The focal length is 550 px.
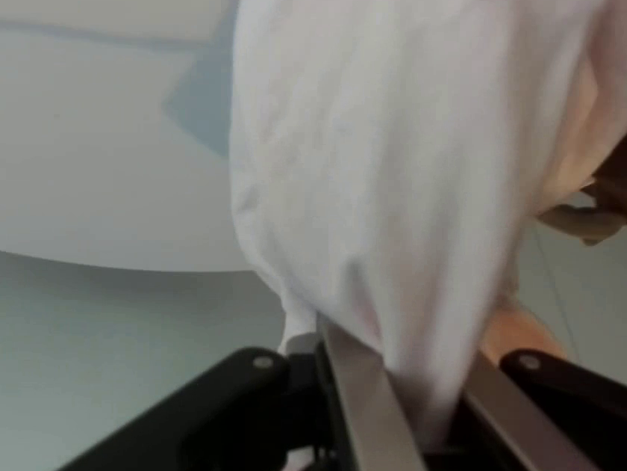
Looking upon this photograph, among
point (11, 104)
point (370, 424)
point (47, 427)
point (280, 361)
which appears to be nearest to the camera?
point (370, 424)

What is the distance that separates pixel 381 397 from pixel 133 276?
737 millimetres

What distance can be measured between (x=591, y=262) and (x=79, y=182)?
116.0 centimetres

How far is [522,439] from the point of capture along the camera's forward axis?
0.09 m

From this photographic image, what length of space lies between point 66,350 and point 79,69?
0.46 metres

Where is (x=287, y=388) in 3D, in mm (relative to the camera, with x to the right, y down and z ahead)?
(-6, 33, 116)

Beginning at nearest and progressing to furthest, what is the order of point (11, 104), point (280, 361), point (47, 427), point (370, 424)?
point (370, 424) < point (280, 361) < point (11, 104) < point (47, 427)

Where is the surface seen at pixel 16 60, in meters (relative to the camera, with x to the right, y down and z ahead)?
(-0.190, -0.112, 0.337)

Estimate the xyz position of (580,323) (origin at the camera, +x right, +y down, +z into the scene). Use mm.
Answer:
(539, 180, 1172)

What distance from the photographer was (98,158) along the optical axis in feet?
1.37

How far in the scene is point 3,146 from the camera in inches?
15.65

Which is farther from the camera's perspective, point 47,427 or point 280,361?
point 47,427

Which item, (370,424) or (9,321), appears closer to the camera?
(370,424)

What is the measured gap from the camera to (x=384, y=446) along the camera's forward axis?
0.278 feet

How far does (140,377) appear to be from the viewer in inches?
28.80

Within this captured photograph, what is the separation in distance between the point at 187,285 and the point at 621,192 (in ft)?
2.02

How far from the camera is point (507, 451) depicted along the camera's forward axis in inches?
3.50

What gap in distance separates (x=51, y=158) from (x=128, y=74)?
0.361ft

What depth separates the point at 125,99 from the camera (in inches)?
14.67

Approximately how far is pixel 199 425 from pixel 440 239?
0.184 feet

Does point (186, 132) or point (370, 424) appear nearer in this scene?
point (370, 424)

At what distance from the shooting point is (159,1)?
0.32 meters

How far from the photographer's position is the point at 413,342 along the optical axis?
112 millimetres
